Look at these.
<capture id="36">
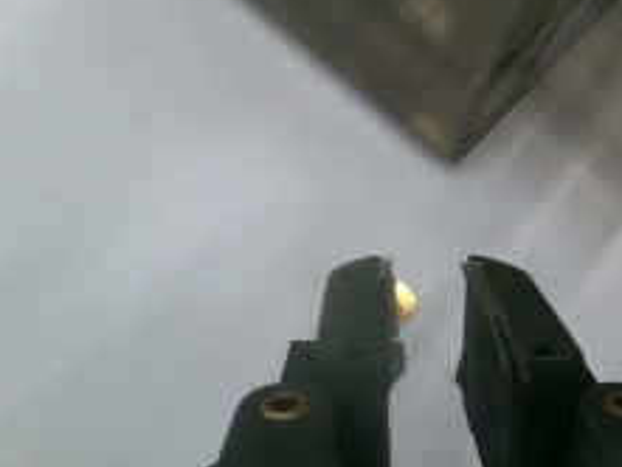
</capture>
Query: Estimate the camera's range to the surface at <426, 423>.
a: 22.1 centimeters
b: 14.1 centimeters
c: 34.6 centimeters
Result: b
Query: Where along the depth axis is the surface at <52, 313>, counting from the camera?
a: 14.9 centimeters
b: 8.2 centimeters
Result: a
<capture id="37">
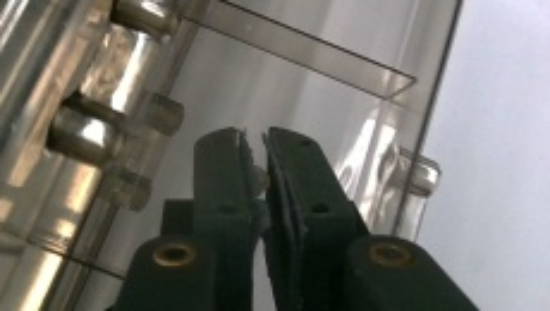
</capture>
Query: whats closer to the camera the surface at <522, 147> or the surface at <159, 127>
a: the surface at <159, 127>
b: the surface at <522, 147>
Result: a
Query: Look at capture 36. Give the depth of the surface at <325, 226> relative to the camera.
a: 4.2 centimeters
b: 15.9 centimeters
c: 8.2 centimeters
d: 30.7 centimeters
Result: b
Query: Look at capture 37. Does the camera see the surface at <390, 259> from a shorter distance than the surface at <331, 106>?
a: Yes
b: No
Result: a
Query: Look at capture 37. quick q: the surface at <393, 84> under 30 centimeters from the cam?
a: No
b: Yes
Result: b
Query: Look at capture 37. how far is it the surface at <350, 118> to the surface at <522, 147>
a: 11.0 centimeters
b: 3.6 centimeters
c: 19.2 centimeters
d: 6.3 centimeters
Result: d
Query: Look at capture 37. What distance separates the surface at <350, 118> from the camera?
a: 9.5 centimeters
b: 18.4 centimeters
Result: b
